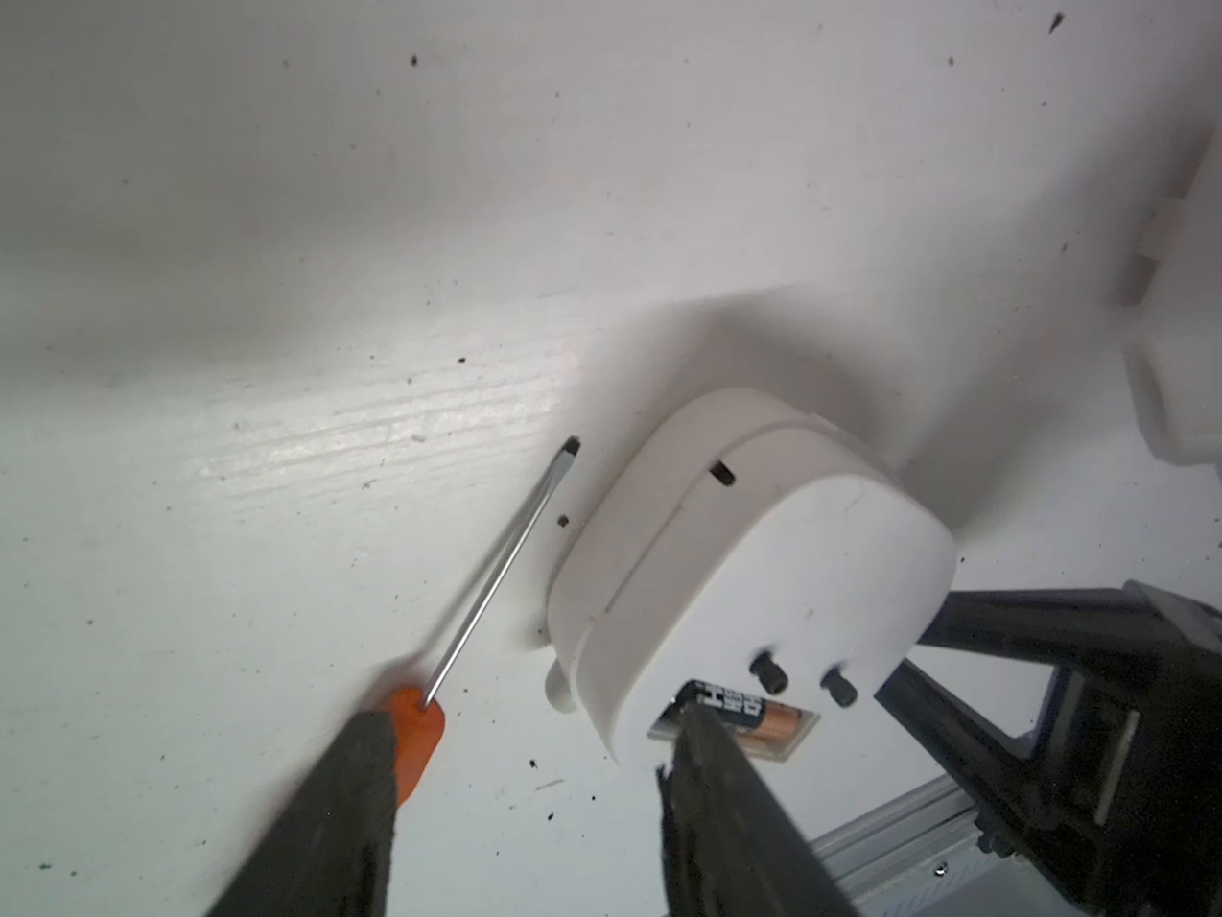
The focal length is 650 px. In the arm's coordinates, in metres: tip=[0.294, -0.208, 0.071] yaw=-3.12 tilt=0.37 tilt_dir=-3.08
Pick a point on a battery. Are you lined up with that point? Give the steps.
Battery: at (753, 716)
Going straight down, the gripper lands at: (440, 496)
Offset right in the picture: about 0.067 m
Offset up in the picture: about -0.056 m
Picture right, in the arm's axes = (cos(yaw), sin(yaw)) = (cos(-3.12), sin(-3.12)) = (-1.000, -0.022)
Picture up, in the arm's axes = (-sin(yaw), cos(yaw)) = (0.022, -1.000)
Move = offset right * picture right + offset up * picture up = 0.067 * (-1.000, -0.022) + (-0.056) * (0.022, -1.000) = (-0.068, 0.055) m
New position = tip + move = (0.294, -0.208) + (-0.068, 0.055) = (0.226, -0.153) m
Distance to move = sqrt((-0.068)^2 + 0.055^2) = 0.087 m
Lined up (within 0.02 m)? 0.087 >= 0.02, so no
